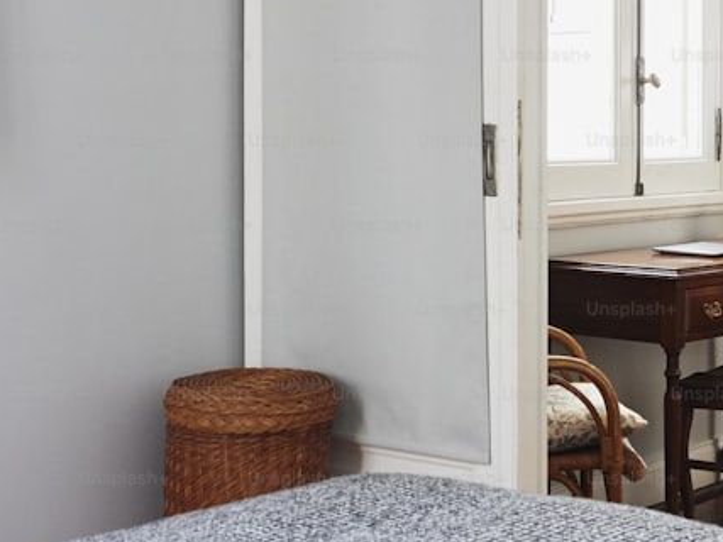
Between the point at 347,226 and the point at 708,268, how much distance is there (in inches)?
46.3

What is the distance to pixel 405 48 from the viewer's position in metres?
3.40

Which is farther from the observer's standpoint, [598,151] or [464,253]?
[598,151]

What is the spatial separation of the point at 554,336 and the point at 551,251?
0.47 meters

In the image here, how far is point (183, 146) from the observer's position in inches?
139

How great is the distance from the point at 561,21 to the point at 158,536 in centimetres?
295

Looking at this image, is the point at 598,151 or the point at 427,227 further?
the point at 598,151

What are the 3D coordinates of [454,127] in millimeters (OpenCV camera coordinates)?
(204, -313, 3332)

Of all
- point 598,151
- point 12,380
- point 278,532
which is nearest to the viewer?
point 278,532

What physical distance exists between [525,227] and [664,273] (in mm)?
908

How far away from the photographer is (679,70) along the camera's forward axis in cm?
495

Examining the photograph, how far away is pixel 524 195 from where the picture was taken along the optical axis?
327cm

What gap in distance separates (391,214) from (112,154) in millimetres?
629

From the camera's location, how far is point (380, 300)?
3.50 metres

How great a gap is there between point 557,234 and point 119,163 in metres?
1.49

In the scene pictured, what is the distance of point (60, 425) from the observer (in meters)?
3.34

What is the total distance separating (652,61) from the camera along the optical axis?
15.8 feet

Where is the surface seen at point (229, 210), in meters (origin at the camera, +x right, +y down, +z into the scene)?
(-0.31, -0.14, 3.66)

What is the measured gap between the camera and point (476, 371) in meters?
3.34

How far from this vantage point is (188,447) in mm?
3294

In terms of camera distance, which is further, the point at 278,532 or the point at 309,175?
the point at 309,175

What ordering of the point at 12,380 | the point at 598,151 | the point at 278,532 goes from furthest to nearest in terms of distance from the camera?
the point at 598,151 → the point at 12,380 → the point at 278,532

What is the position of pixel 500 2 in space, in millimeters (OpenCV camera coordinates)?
(294, -568, 3219)
